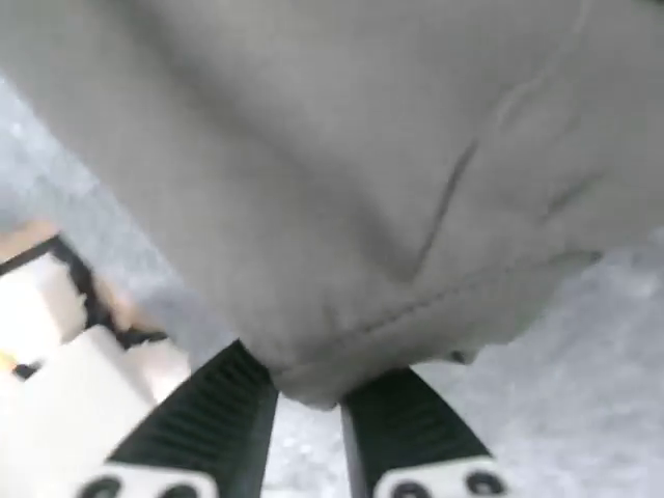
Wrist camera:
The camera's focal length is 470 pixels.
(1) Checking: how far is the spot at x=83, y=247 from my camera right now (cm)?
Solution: Approx. 16.4 centimetres
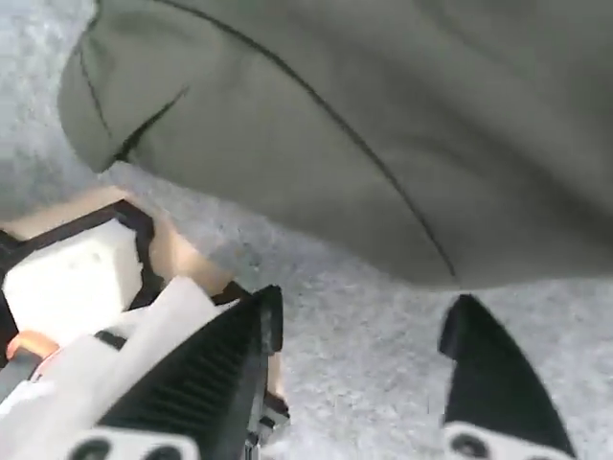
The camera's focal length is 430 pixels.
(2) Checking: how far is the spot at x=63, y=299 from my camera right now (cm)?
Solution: Approx. 16.8 centimetres
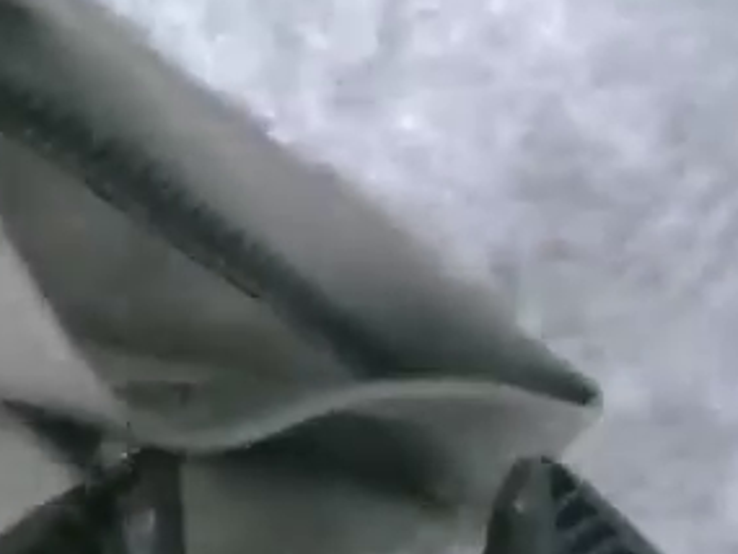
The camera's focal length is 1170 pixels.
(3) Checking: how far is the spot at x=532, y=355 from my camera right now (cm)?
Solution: Approx. 16.7 centimetres
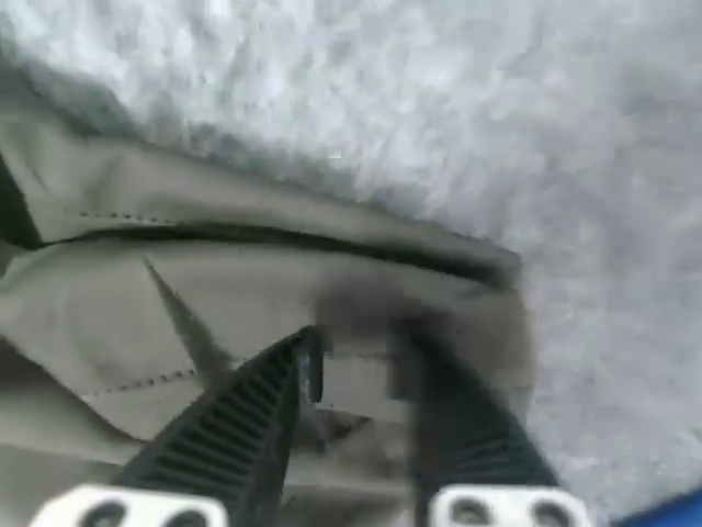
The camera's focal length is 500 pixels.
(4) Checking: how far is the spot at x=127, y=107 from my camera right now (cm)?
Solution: Approx. 12.4 centimetres
